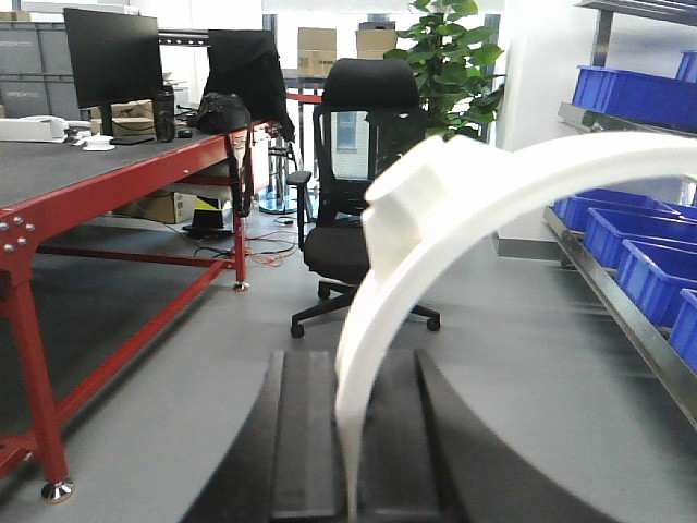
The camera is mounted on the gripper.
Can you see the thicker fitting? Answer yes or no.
yes

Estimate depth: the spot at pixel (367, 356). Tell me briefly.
Looks like 8 cm.

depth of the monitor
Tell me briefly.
Around 198 cm.

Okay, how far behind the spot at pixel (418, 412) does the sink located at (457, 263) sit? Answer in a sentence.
I can't answer that: there isn't a sink in the photo.

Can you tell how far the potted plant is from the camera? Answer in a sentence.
It's 325 cm away.

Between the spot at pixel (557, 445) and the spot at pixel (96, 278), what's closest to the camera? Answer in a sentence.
Pretty sure it's the spot at pixel (557, 445).

